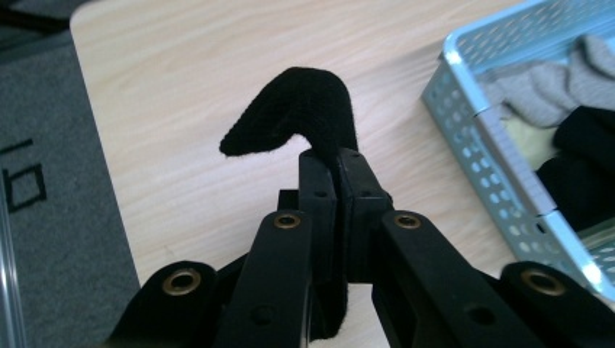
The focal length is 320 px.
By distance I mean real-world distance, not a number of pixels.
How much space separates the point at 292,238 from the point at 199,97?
28.1 cm

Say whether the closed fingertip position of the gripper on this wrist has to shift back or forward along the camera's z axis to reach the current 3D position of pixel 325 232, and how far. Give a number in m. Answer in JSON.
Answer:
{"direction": "back", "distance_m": 0.024}

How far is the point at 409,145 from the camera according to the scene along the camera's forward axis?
30.3 cm

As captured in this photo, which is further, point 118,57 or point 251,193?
point 118,57

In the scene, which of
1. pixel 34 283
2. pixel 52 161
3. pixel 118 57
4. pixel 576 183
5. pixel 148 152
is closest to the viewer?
pixel 576 183

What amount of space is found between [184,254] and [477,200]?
26.9 cm

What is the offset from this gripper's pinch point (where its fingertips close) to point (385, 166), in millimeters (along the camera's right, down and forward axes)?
(63, -10, 186)

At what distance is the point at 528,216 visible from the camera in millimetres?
235

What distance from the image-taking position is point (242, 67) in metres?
0.323

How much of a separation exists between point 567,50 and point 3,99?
144.4cm

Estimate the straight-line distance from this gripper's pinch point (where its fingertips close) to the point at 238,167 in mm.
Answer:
199

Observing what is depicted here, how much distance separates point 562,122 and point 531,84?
1.91 inches

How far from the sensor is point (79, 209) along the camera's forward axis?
0.928 meters

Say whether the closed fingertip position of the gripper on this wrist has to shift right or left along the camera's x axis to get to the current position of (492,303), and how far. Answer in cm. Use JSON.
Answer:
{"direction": "right", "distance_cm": 2.1}

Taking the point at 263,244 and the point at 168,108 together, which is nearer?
the point at 263,244

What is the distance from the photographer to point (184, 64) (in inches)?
12.76

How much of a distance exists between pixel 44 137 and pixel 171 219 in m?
1.014

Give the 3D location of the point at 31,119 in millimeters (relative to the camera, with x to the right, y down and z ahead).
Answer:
(-888, -176, 1003)

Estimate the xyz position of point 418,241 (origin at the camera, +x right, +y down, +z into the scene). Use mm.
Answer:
(25, 15, 70)

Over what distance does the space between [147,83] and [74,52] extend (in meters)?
1.024

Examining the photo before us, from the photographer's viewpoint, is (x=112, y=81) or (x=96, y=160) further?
(x=96, y=160)

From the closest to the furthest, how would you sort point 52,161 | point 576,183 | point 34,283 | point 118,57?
point 576,183 → point 118,57 → point 34,283 → point 52,161

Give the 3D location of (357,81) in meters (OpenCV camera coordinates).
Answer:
(0.051, -0.094, 0.319)

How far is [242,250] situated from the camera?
0.277 metres

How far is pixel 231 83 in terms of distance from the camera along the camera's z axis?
319mm

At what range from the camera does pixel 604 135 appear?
0.269 meters

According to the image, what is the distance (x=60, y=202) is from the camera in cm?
93.6
